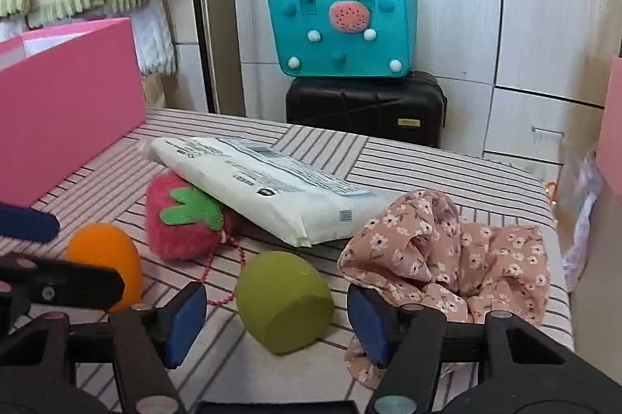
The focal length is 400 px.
the green sponge @ 284,299 width, estimated (millimetres) = 42
Distance (the teal tote bag @ 332,28, the green sponge @ 284,299) (millimetres) = 747
the teal tote bag @ 332,28 distance from lens (millimetres) = 770
farther from viewpoint the black suitcase @ 404,109 vs the green sponge @ 284,299 = black suitcase
